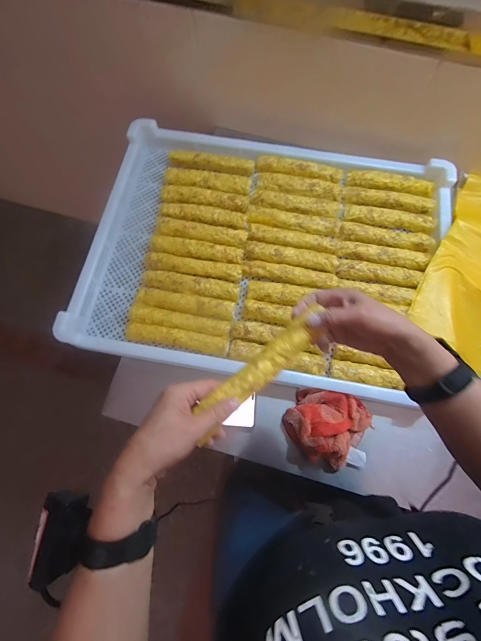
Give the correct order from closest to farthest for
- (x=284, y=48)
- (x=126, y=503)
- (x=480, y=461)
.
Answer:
(x=126, y=503)
(x=480, y=461)
(x=284, y=48)

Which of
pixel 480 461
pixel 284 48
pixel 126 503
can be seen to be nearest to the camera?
pixel 126 503

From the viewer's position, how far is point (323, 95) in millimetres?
718

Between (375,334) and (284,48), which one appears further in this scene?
(284,48)

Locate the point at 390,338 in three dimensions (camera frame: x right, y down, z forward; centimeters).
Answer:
(17.1, 2.0, 33.6)

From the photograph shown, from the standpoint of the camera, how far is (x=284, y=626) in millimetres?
192

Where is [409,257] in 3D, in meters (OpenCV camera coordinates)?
(0.380, -0.143, 0.663)

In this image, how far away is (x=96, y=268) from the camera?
2.183ft

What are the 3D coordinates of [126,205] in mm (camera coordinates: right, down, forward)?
(-282, -286, 730)

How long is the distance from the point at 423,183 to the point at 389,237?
0.588ft

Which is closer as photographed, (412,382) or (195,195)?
(412,382)

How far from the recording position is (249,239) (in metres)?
0.685

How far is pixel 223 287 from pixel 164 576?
0.511 metres

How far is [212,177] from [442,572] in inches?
30.22

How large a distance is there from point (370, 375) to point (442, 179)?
0.509 meters

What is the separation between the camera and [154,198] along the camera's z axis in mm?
744

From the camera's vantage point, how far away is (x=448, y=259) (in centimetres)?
64.1

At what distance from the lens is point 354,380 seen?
1.917 ft

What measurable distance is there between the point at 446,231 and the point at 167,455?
0.736 metres

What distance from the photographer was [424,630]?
176 mm

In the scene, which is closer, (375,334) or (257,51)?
(375,334)

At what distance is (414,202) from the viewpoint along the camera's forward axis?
0.704m

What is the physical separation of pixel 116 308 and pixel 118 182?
33.4 centimetres
